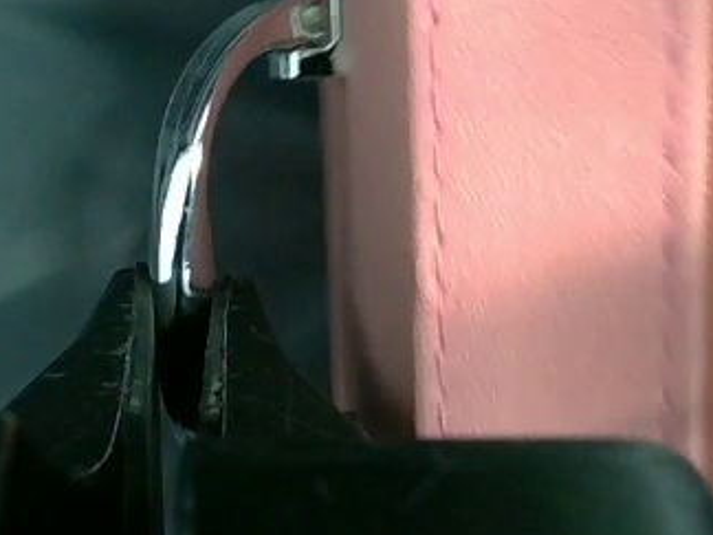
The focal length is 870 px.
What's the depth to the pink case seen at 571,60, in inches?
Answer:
3.8in
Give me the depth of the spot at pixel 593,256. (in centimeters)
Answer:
10.5cm
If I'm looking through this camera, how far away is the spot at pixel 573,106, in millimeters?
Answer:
99mm
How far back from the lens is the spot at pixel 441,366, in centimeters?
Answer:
10.8cm
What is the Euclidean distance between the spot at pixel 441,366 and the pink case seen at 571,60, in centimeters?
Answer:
3.9cm
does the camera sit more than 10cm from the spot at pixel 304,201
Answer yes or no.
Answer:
Yes
